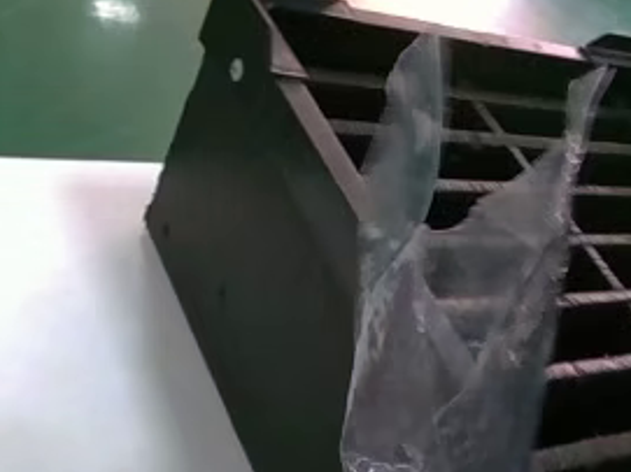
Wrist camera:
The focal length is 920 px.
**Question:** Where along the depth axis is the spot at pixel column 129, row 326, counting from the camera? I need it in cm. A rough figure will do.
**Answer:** Close to 47cm.

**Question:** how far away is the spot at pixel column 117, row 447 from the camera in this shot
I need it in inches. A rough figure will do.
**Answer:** Somewhere near 16in.

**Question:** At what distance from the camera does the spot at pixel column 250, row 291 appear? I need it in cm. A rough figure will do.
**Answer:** Depth: 43cm.

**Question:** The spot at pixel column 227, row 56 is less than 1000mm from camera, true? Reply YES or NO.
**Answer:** YES.

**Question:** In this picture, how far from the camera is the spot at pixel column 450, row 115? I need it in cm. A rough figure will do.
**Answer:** That's 52cm.

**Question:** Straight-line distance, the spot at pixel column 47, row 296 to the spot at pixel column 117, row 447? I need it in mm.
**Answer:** Estimated: 93mm.

